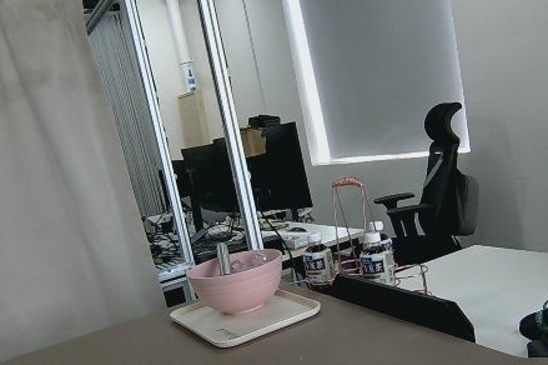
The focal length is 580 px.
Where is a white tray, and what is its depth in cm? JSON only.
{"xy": [287, 308], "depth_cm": 114.4}
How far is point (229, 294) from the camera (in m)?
1.124
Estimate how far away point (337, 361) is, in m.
0.856
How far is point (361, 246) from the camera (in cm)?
118.4
